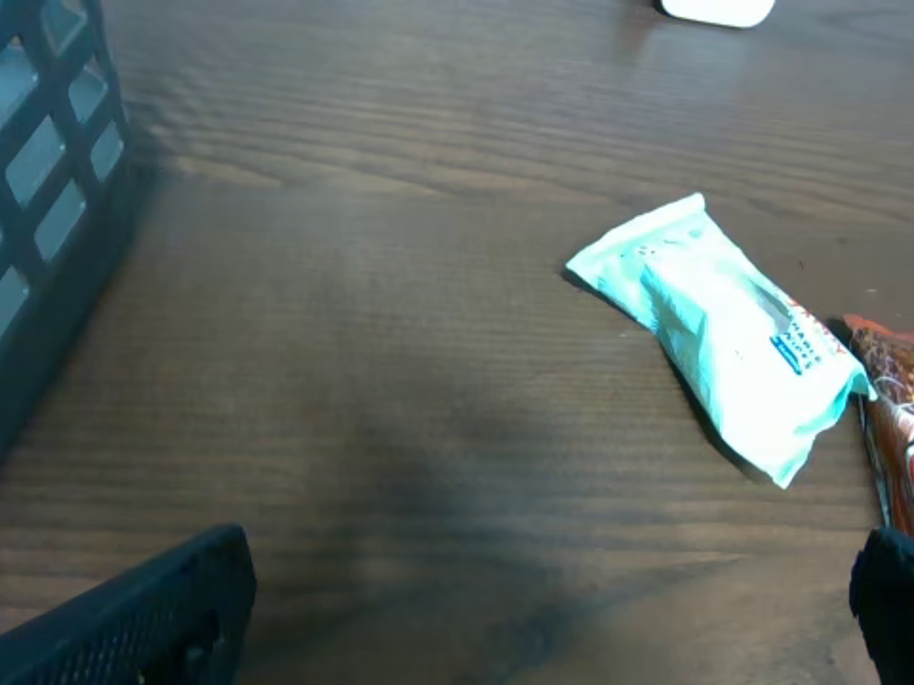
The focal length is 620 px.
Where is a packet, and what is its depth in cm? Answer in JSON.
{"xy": [770, 371], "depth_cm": 23.3}
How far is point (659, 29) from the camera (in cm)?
43.9
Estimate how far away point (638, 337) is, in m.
0.27
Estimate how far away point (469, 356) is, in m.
0.25
